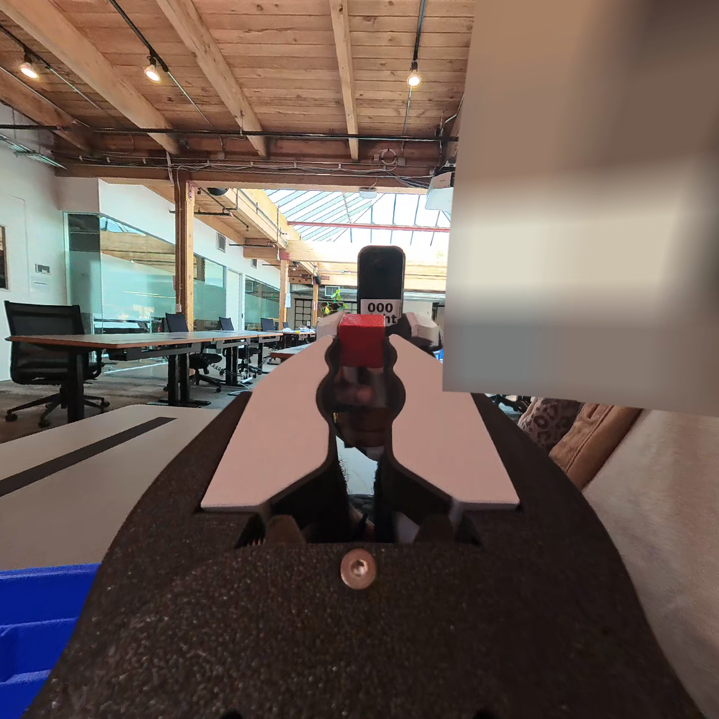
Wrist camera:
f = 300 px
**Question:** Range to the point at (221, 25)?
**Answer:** 255.0 cm

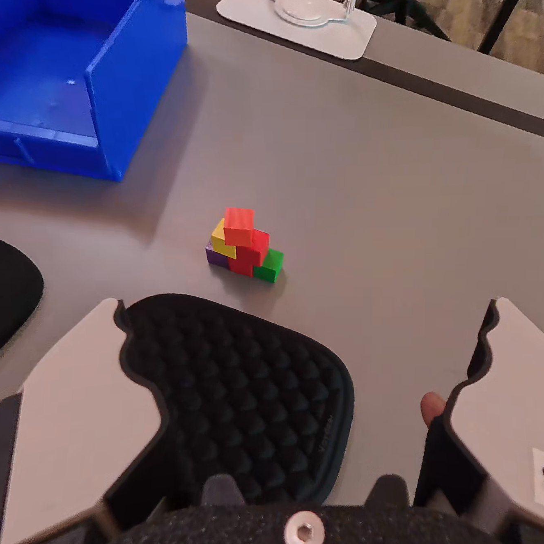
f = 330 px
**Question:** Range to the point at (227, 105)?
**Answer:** 42.3 cm

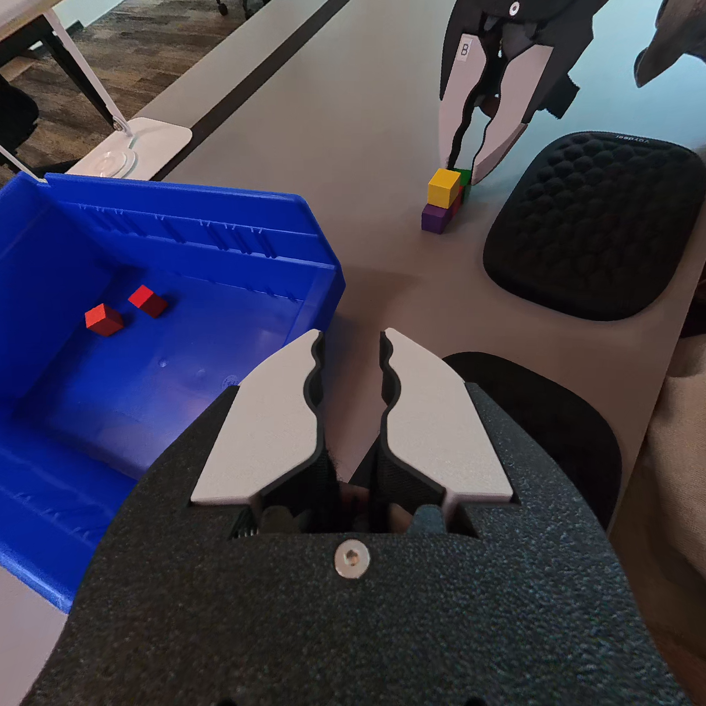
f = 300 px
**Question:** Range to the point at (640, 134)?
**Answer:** 27.6 cm

